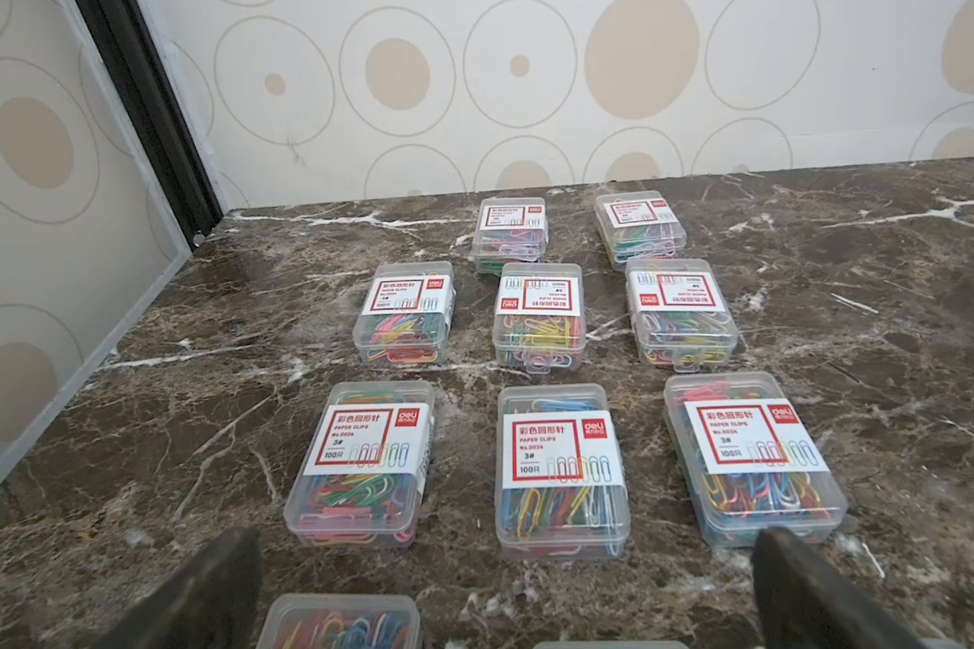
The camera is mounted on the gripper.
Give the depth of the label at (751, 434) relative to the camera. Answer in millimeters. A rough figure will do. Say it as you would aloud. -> two hundred seven millimetres
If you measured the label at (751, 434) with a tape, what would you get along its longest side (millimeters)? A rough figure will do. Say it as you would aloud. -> forty-six millimetres
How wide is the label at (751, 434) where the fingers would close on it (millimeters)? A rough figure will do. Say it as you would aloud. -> thirty-two millimetres
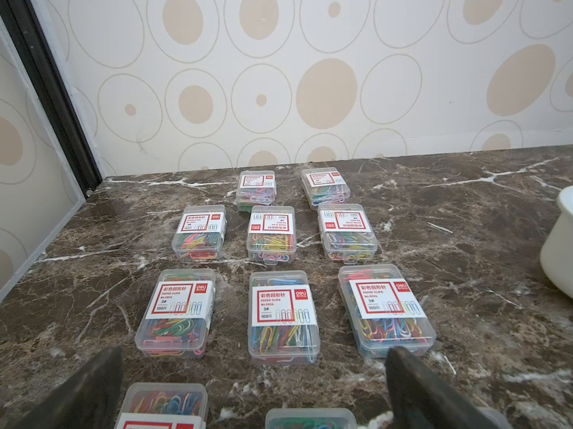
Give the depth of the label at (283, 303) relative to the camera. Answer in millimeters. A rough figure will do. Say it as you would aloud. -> two hundred seven millimetres
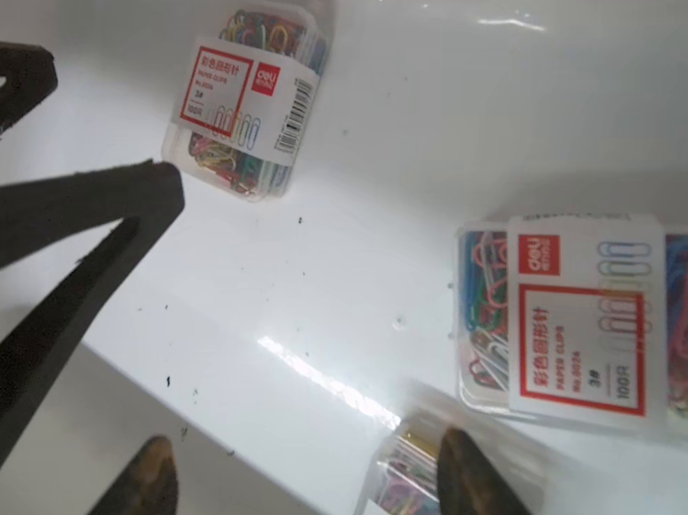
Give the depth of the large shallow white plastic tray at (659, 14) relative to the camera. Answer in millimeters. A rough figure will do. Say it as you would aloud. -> one hundred thirty-two millimetres
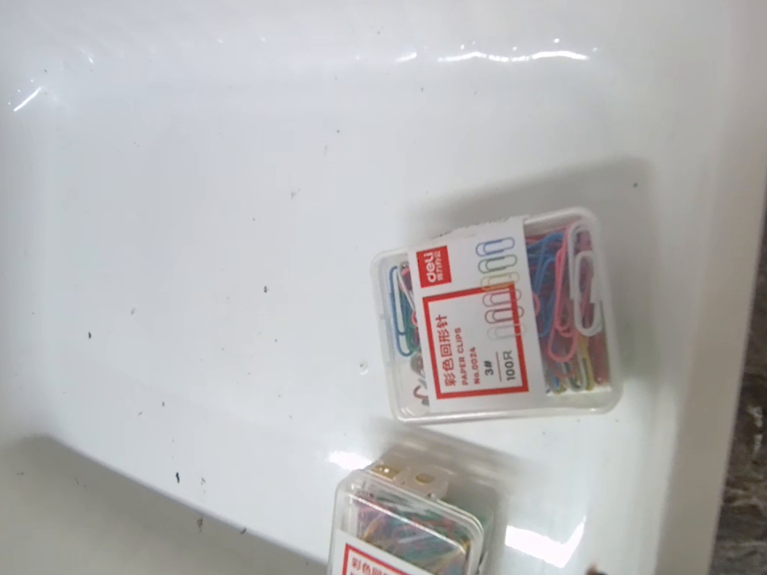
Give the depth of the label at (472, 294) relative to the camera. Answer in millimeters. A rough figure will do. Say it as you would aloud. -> one hundred thirty-eight millimetres
